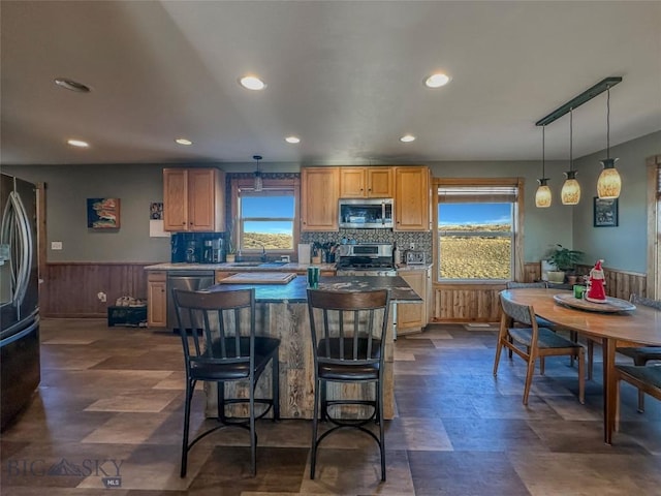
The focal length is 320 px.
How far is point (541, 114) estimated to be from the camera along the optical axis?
9.58ft

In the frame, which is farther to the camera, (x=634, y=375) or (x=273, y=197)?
(x=273, y=197)

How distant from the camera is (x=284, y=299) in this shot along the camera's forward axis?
2.06 m

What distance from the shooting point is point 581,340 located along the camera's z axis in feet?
12.9

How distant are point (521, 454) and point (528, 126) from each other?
2962 millimetres

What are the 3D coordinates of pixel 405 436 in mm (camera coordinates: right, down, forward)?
(493, 1242, 2100)

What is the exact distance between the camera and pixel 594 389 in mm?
2760

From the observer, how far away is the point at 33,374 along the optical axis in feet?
8.47

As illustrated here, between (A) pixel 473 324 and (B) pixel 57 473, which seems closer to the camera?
(B) pixel 57 473

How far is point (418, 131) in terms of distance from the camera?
11.3ft

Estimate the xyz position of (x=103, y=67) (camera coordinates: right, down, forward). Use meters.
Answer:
(-1.52, -1.21, 2.14)

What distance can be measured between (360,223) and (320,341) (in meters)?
2.69

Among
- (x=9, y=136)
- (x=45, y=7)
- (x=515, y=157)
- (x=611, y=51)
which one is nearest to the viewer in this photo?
(x=45, y=7)

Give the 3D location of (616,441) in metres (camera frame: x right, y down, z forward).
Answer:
(1.83, 1.24, 2.04)

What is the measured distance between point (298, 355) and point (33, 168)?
5.68 meters

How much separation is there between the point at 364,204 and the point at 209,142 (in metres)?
2.17

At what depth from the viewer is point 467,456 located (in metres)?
1.91

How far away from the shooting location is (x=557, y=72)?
2189 mm

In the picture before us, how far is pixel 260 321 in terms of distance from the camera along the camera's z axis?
89.4 inches

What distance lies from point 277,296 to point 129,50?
69.5 inches

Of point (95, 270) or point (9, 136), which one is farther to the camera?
point (95, 270)

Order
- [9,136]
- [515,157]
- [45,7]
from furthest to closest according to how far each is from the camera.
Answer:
1. [515,157]
2. [9,136]
3. [45,7]

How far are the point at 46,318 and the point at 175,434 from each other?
447cm
